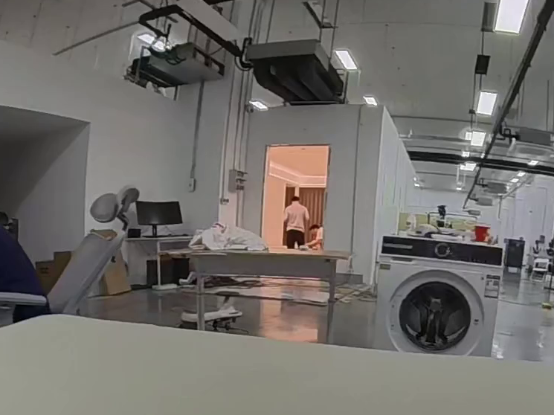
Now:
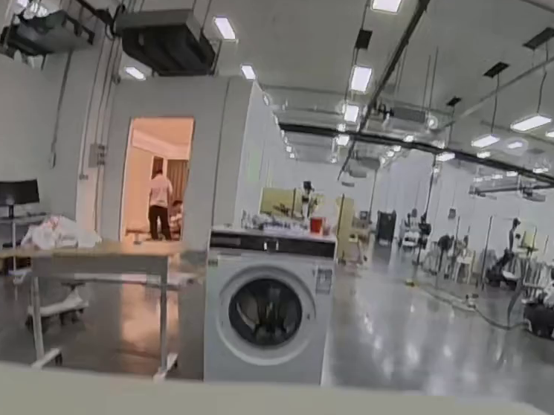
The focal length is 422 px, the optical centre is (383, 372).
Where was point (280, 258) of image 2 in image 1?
[450, 263]
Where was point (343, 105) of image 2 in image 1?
[468, 132]
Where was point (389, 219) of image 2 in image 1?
[517, 245]
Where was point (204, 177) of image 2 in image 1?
[342, 201]
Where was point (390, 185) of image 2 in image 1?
[515, 212]
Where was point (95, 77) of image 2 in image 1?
[229, 107]
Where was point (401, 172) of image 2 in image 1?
[526, 199]
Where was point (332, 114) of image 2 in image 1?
[456, 141]
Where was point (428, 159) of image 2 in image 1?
[553, 184]
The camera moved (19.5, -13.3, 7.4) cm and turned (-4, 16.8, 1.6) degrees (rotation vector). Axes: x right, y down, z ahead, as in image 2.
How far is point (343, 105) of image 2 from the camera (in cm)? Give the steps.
Same point in image 1: (468, 132)
Lens distortion: too large to triangulate
Depth: about 708.9 cm
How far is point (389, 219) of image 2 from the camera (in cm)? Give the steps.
Same point in image 1: (517, 245)
Lens distortion: too large to triangulate
Depth: about 757.6 cm
